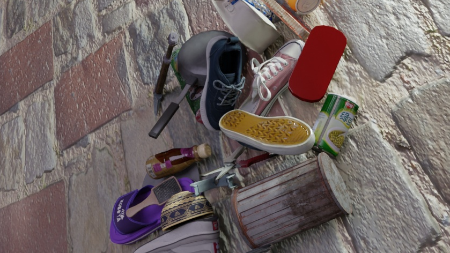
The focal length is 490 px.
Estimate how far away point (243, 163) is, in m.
1.032
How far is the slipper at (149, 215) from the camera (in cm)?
114.3
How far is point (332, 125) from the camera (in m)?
0.958
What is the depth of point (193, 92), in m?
1.212
